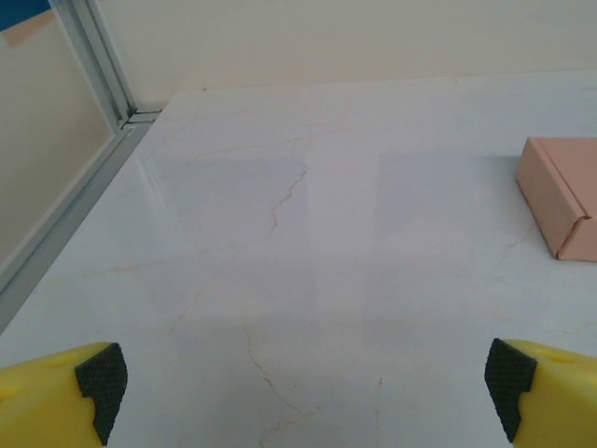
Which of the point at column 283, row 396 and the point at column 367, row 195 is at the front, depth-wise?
point at column 283, row 396
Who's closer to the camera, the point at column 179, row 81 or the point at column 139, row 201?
point at column 139, row 201
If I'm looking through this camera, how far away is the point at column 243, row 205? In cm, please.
34
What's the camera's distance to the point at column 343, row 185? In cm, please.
35
